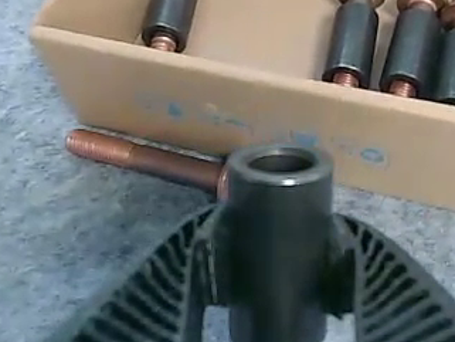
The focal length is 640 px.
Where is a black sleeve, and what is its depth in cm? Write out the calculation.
Pixel: (275, 241)
Endpoints: (207, 253), (343, 253)
Size in pixels = 343 - 207 = 136 px
Physical size ~ 2.3 cm
Depth = focal length * physical size / size in pixels = 640 * 2.3 / 136 = 10.8 cm
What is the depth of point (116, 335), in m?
0.09
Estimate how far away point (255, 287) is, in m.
0.11
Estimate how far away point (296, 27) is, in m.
0.27
